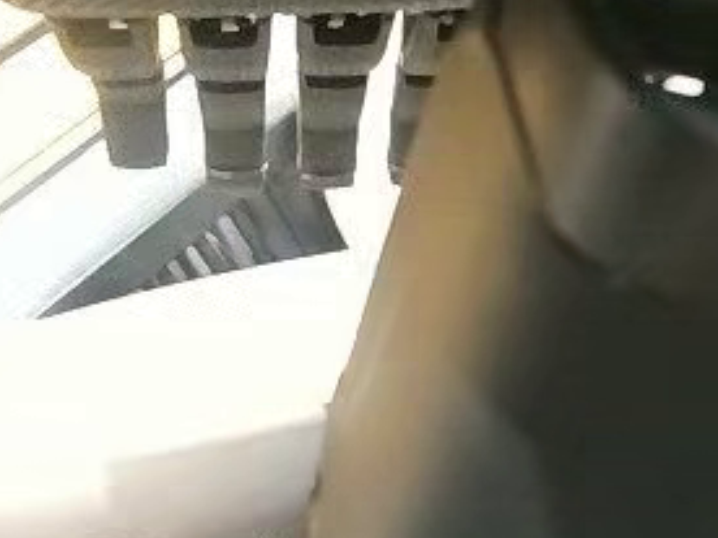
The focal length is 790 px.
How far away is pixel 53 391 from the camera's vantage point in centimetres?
8.4

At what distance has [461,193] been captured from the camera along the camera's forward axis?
5.8 cm

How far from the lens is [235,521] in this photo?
84 millimetres

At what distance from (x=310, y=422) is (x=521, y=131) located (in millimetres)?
37

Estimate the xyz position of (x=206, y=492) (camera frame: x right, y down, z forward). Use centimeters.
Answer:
(-1.6, 2.3, 8.0)

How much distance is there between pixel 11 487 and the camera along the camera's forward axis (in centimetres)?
8.6

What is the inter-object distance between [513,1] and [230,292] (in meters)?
0.060

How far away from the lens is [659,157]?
48 millimetres

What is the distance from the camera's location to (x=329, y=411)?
2.94 inches

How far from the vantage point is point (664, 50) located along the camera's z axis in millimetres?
50

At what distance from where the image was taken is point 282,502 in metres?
0.081

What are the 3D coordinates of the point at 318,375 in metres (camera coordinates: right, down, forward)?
(-0.004, 0.011, 0.082)

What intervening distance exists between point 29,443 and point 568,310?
0.059m

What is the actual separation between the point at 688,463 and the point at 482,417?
1.4cm

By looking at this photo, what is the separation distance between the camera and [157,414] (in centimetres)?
7.9

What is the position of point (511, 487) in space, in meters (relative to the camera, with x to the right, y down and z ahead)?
(0.011, 0.016, 0.061)
